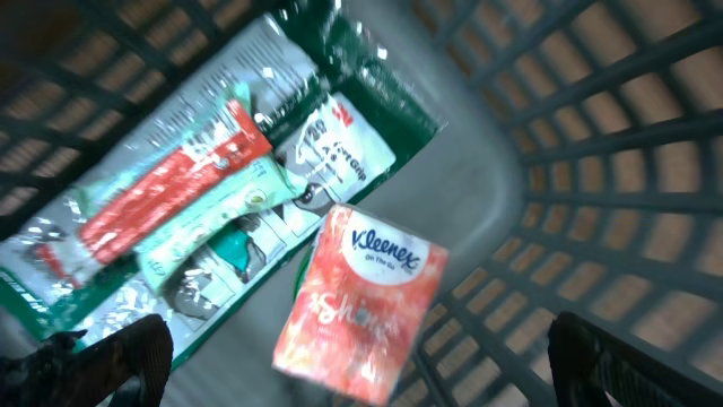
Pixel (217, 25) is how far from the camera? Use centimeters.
22.2 cm
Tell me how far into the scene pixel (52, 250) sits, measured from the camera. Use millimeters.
211 mm
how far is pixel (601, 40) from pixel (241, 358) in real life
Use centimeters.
27.8 cm
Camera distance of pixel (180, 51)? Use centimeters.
21.8 cm
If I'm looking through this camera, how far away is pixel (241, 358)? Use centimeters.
25.7 cm
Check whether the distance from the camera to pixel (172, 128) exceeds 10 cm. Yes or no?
yes
